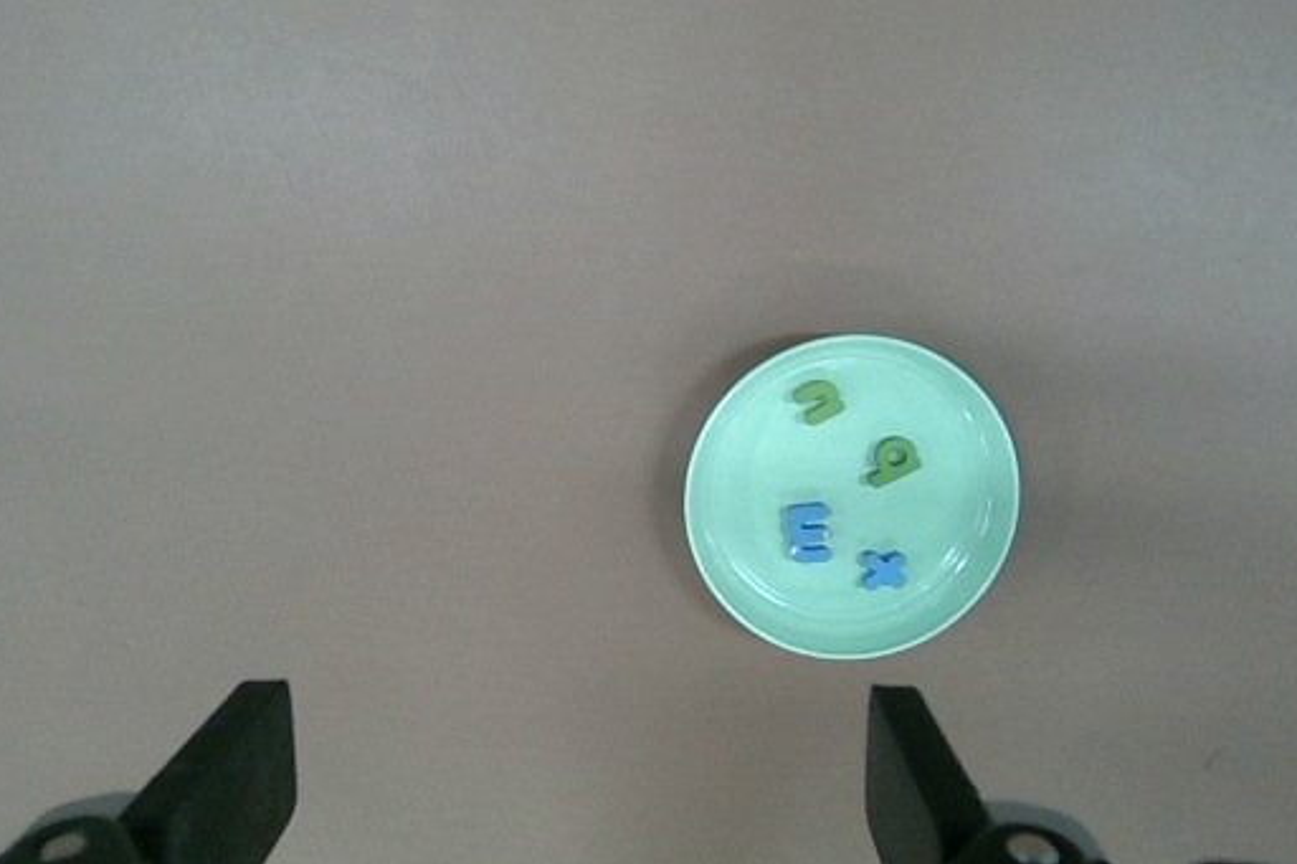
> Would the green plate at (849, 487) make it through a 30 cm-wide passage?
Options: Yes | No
Yes
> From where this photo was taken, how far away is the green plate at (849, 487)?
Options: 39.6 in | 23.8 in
23.8 in
